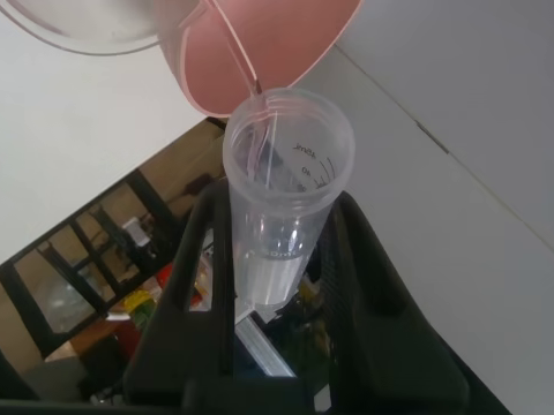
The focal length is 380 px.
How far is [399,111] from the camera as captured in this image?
41.4 centimetres

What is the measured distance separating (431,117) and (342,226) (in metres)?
0.33

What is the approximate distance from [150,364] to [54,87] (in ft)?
0.72

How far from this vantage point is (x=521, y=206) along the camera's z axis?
371 millimetres

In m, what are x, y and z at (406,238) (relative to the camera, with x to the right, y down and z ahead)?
(0.171, 0.041, 0.514)

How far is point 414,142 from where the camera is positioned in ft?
1.40

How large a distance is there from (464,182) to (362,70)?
160mm

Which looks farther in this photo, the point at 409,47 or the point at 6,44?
the point at 409,47

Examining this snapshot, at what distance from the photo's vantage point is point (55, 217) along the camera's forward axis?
1.092 feet

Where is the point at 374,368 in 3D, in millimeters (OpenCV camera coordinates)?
(18, 30, 70)

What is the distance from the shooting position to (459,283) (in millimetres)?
478

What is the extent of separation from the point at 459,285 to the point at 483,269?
0.04 meters

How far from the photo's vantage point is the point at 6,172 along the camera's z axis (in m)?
0.25

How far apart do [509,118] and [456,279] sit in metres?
0.23

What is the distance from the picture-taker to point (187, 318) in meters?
0.08

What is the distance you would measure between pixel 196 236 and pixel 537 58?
28.3 centimetres

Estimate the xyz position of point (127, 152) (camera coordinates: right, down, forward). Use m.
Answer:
(-0.138, -0.050, 0.334)

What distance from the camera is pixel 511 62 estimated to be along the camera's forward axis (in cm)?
28.6

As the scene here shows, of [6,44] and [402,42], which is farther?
[402,42]

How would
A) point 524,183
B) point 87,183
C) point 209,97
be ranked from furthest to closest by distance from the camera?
point 524,183 > point 87,183 > point 209,97

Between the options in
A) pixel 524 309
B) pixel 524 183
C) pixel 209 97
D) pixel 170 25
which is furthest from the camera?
pixel 524 309

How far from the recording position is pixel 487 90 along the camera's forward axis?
316mm

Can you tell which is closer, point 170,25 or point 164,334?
point 164,334
